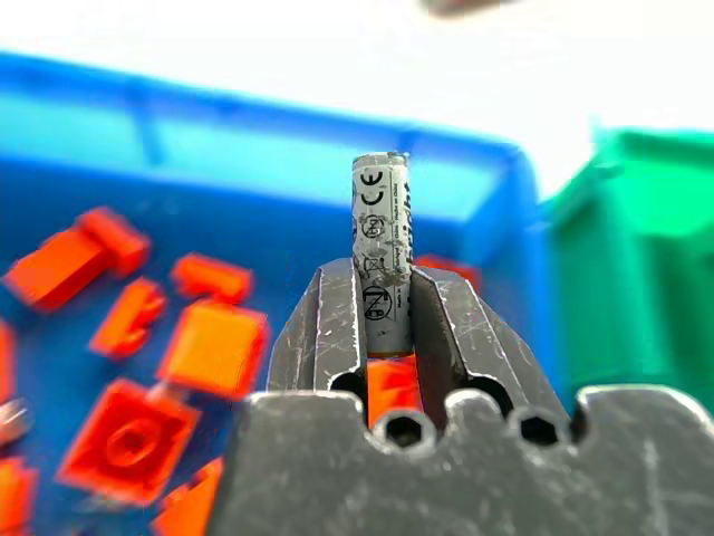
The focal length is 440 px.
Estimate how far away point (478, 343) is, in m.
0.069
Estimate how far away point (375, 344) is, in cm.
9.7
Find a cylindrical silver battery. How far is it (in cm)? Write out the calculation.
Location: (383, 257)
Edges: (382, 153), (382, 356)
Span in the image = 356 - 153 = 203 px
True span: about 4.7 cm
Distance from the camera = focal length * true span / span in the image = 440 * 4.7 / 203 = 10.2 cm
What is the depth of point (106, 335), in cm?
17.6
